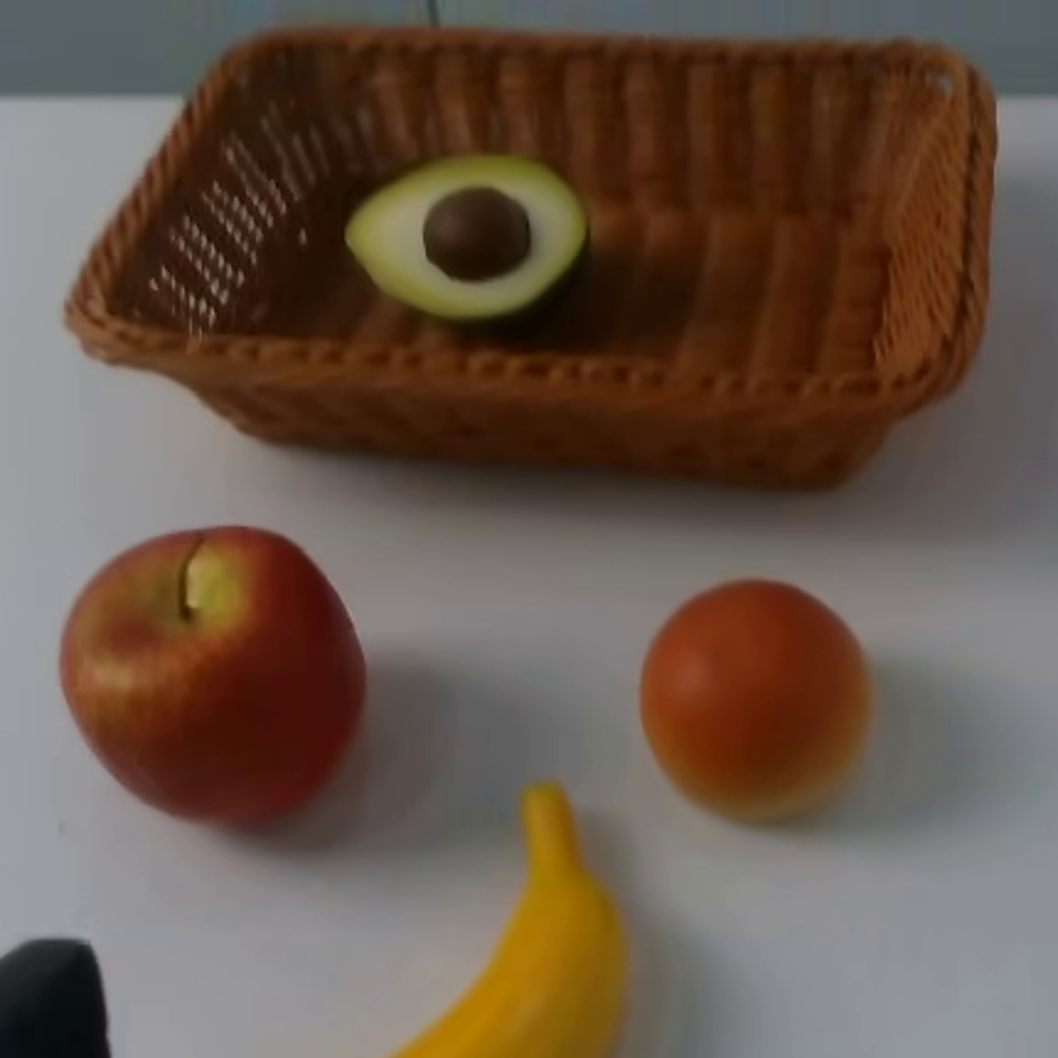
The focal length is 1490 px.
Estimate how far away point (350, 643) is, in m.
0.425
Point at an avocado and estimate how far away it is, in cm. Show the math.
Pixel: (471, 239)
Opposite edges: (348, 238), (586, 238)
Span in pixels = 586 - 348 = 238 px
Physical span ≈ 9.0 cm
Distance from the camera = focal length × physical span / span in pixels = 1490 × 9.0 / 238 = 56.3 cm
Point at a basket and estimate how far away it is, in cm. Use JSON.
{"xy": [837, 294], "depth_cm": 56.7}
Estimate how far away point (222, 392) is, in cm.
50.0
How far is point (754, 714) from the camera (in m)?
0.399
